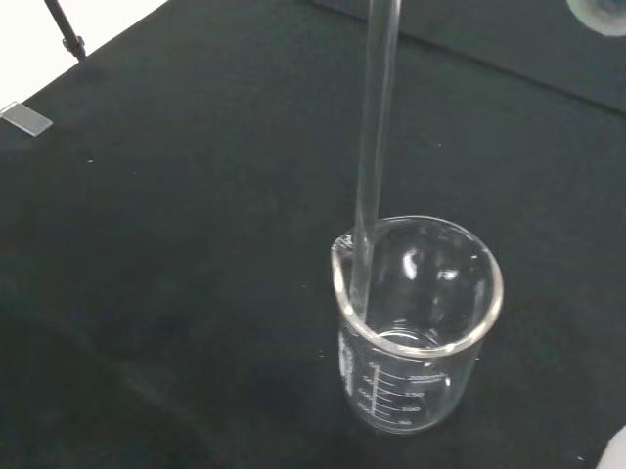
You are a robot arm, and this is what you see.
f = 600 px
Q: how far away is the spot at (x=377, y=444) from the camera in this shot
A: 30.1 cm
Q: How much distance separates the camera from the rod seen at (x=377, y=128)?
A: 45.0 cm
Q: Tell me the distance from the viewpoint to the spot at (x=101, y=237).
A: 39.0 cm
